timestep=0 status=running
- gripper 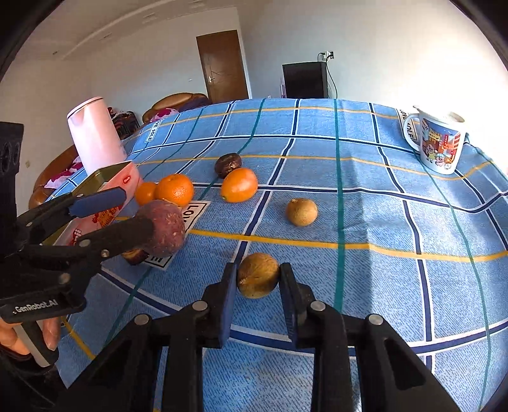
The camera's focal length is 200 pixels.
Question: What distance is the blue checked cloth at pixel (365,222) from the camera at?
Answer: 6.1 inches

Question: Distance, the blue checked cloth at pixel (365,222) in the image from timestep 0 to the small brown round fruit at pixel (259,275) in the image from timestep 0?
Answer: 4.3 inches

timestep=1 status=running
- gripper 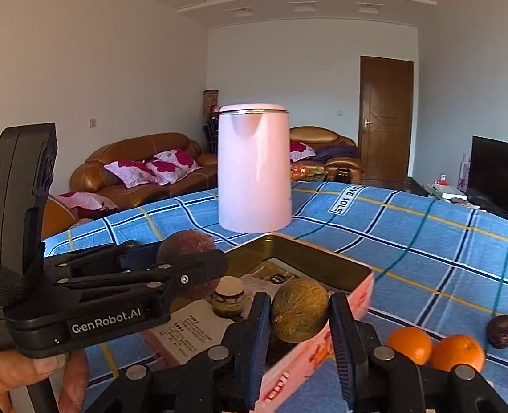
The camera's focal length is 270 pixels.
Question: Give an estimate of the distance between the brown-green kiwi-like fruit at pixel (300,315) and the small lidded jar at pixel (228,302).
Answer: 6.4 inches

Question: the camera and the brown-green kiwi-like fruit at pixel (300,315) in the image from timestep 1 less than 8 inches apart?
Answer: yep

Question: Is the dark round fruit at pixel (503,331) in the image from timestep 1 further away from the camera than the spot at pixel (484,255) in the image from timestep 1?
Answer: nope

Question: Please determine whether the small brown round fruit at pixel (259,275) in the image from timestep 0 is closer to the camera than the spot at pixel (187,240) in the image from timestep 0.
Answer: yep

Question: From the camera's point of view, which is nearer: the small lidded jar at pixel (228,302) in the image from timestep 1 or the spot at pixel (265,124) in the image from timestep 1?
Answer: the small lidded jar at pixel (228,302) in the image from timestep 1

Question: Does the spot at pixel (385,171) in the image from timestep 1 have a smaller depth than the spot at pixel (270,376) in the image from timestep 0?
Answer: nope

